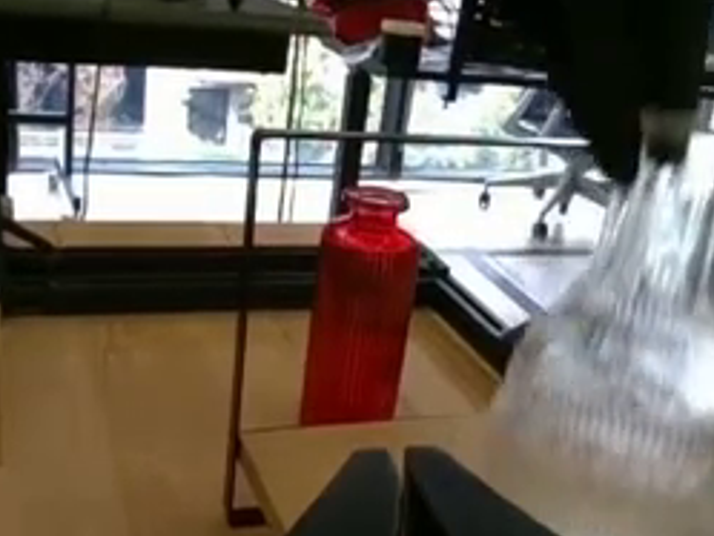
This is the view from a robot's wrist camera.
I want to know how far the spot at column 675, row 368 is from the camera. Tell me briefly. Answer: 24 centimeters from the camera.
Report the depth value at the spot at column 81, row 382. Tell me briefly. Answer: The depth is 53 centimeters.
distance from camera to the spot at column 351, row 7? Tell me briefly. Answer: Estimated at 271 centimeters.
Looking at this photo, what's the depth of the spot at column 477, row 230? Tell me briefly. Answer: About 378 centimeters.
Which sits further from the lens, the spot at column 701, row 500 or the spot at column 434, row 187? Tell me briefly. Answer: I think the spot at column 434, row 187.
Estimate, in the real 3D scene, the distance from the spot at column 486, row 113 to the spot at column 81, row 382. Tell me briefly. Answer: approx 314 centimeters
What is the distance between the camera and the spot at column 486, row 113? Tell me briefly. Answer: 353 centimeters from the camera.
